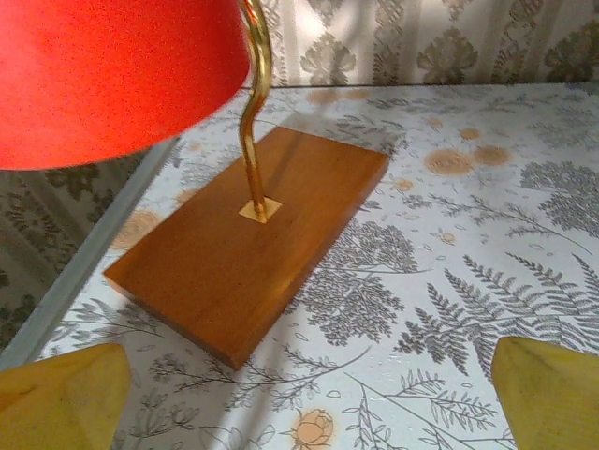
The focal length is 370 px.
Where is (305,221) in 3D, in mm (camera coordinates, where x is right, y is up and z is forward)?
(2, 3, 271)

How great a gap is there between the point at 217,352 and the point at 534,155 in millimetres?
317

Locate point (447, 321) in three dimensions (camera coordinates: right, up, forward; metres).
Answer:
(0.089, -0.059, 0.223)

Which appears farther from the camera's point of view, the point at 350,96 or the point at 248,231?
the point at 350,96

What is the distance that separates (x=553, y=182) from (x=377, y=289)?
18.6 cm

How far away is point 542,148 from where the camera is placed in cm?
33.4

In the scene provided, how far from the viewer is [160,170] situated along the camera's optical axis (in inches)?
14.33

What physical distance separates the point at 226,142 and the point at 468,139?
0.245 metres

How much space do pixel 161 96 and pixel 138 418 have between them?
7.45 inches

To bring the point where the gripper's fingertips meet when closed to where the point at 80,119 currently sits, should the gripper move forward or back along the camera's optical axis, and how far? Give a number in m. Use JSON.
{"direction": "back", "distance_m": 0.019}

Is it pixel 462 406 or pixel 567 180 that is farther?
pixel 567 180

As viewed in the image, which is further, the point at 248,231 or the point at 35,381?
the point at 248,231

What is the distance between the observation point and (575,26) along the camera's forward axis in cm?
39.0

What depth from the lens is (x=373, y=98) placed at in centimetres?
42.8

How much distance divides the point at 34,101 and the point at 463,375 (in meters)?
0.219

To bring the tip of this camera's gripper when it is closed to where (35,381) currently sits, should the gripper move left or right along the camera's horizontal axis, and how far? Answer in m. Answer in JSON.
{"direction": "left", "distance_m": 0.056}

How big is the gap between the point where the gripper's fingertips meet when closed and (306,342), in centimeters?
13.3

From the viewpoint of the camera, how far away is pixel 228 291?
233 millimetres

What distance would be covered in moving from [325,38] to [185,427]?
42.0cm

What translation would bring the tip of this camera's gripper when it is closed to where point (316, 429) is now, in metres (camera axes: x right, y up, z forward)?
(0.005, -0.071, 0.093)

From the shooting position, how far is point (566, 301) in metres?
0.225

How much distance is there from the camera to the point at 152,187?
0.345 metres

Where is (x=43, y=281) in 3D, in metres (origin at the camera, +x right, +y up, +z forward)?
(-0.236, -0.051, 0.329)

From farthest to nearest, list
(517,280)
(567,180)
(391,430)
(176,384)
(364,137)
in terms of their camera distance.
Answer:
(364,137), (567,180), (517,280), (176,384), (391,430)

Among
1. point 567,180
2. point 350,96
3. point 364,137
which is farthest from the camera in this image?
point 350,96

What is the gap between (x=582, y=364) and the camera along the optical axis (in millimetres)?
74

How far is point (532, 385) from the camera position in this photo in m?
0.079
